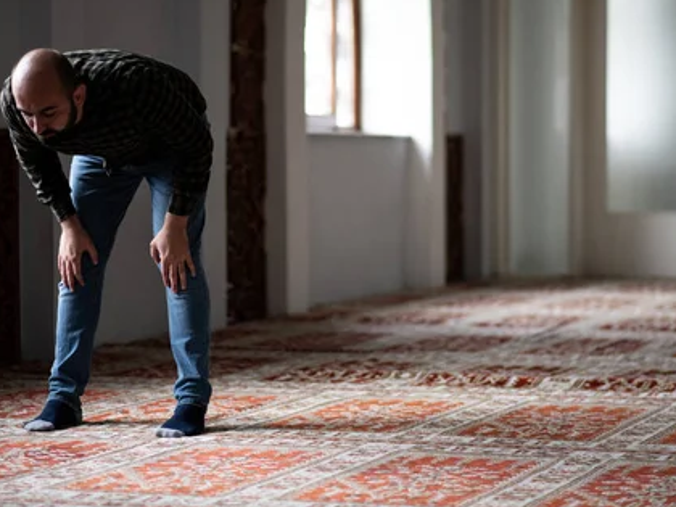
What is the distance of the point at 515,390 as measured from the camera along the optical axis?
5786 millimetres

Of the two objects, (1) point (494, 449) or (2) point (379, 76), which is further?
(2) point (379, 76)

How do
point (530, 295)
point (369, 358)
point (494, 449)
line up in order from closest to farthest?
point (494, 449) < point (369, 358) < point (530, 295)

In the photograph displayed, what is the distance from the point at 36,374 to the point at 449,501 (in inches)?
111

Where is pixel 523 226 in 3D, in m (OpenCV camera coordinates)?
(1.26, -0.19, 11.77)

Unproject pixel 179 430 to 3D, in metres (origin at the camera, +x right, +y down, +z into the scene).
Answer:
(-0.43, 0.48, 4.72)

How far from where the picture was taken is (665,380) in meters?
5.95

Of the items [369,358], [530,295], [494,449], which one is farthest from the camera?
[530,295]

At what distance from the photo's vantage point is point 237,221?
8430mm

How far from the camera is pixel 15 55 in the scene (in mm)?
6639

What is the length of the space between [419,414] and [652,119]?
662 cm

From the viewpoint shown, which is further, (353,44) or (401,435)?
(353,44)

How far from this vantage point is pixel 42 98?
13.9 ft

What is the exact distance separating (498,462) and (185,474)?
30.8 inches

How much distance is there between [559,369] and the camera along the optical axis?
6.34 metres

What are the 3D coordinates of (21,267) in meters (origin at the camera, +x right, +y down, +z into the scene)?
(-1.23, 0.06, 6.75)

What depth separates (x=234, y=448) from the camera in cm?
455

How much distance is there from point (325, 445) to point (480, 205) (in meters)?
7.01

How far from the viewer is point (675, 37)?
1132 cm

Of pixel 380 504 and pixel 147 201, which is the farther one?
pixel 147 201

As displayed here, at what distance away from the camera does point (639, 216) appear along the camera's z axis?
11.5 metres

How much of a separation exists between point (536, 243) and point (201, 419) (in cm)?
721

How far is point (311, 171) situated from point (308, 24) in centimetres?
102
